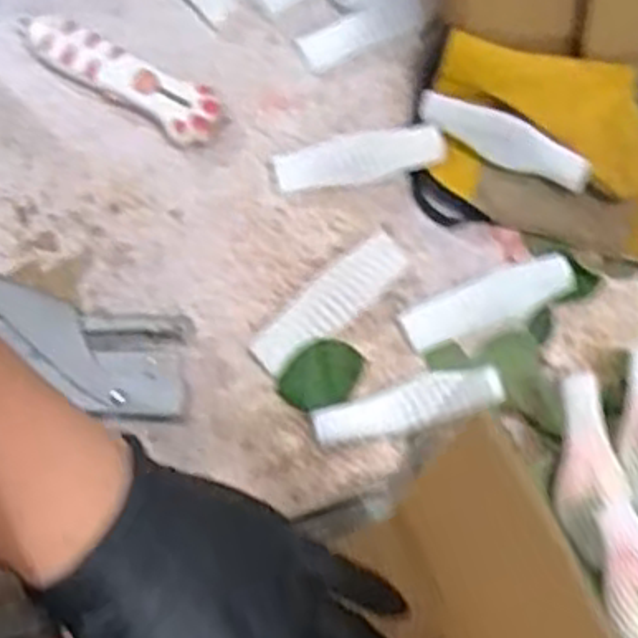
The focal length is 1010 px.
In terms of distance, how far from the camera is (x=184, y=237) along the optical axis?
52.1 cm

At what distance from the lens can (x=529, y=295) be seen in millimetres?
505

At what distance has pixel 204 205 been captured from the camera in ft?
1.724

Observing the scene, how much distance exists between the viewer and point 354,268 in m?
0.509

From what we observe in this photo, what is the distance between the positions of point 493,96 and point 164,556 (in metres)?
0.304

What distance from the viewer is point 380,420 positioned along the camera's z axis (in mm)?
481

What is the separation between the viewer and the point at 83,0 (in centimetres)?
55.9

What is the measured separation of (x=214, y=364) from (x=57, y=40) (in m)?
0.194

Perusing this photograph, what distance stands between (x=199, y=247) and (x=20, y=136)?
0.110 metres

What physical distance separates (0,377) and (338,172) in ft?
0.832

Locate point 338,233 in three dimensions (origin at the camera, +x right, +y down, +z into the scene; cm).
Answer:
(1.0, -4.5, 52.8)

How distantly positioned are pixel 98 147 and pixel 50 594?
0.889ft

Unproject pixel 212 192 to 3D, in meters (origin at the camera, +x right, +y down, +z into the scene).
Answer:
(-0.056, -0.066, 0.529)

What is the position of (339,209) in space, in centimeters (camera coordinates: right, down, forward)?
(1.1, -5.8, 53.0)

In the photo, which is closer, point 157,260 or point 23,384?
point 23,384

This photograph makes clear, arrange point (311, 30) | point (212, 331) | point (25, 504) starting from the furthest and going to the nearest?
point (311, 30)
point (212, 331)
point (25, 504)

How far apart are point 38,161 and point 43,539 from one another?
264 mm

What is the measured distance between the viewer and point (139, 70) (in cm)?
52.8

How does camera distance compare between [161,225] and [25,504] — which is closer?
[25,504]

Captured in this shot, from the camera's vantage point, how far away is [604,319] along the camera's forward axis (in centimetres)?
51.6

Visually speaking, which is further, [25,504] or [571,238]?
[571,238]

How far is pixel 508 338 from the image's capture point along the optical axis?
1.668 feet

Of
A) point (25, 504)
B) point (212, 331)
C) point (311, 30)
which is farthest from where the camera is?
point (311, 30)
